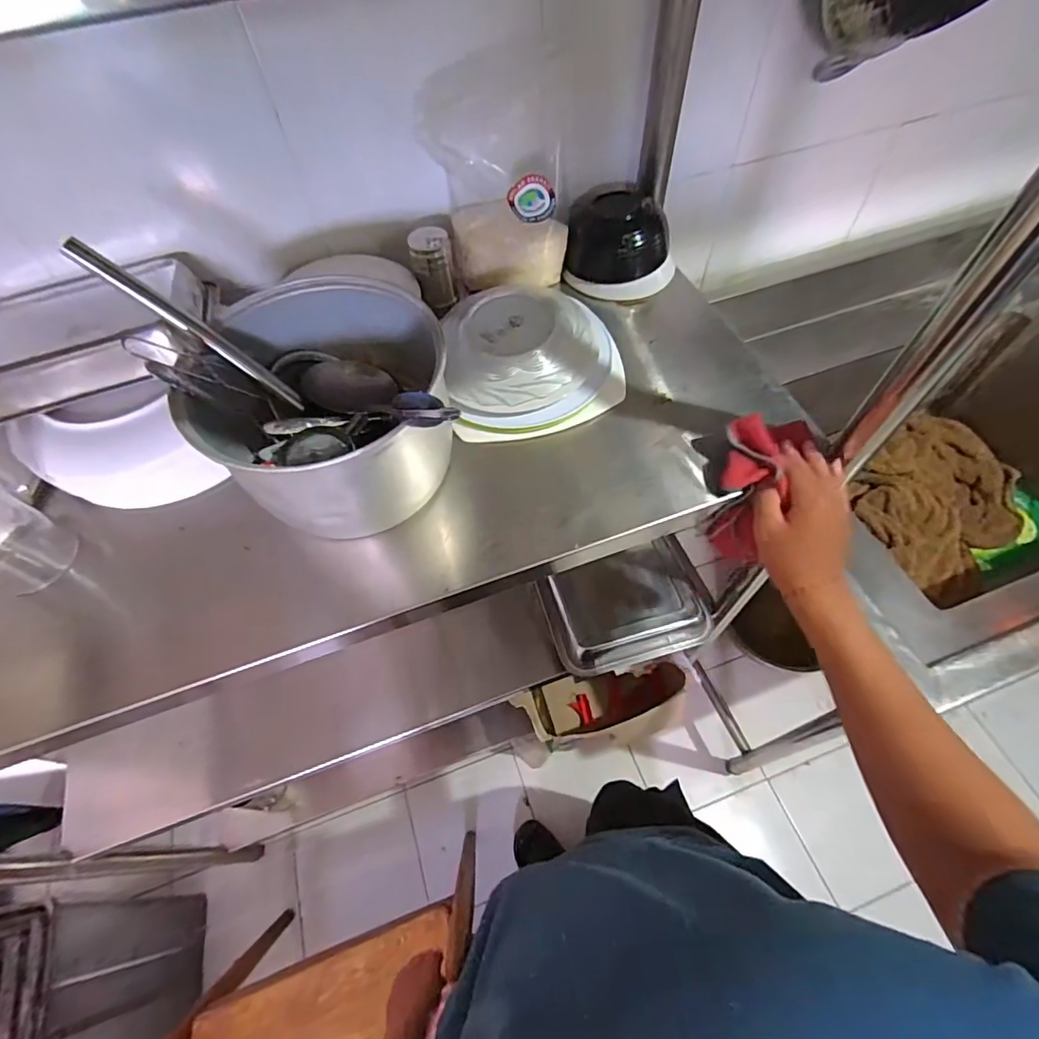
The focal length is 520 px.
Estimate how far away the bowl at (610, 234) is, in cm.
70.9
